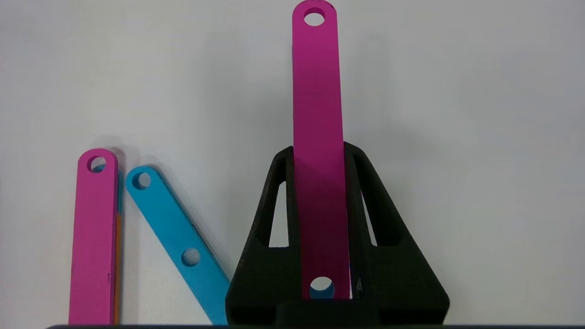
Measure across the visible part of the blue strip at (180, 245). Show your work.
Physical span ≈ 1.9 cm
Edges: (168, 254), (199, 234)
Span in pixels = √((199 - 168)² + (254 - 234)²) = 37 px
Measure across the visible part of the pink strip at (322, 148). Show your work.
Physical span ≈ 2.1 cm
Edges: (294, 150), (343, 148)
Span in pixels = √((343 - 294)² + (150 - 148)²) = 49 px
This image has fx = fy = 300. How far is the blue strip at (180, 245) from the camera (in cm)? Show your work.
Distance = focal length · physical span / span in pixels = 300 · 1.9 / 37 = 15.4 cm
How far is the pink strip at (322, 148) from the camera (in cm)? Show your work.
Distance = focal length · physical span / span in pixels = 300 · 2.1 / 49 = 12.9 cm
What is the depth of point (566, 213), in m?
0.188
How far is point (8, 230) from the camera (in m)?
0.161
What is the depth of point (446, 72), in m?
0.201
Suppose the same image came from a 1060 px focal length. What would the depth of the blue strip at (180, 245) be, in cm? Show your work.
Distance = focal length · physical span / span in pixels = 1060 · 1.9 / 37 = 54.4 cm
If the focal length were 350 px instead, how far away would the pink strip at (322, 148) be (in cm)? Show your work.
Distance = focal length · physical span / span in pixels = 350 · 2.1 / 49 = 15.0 cm
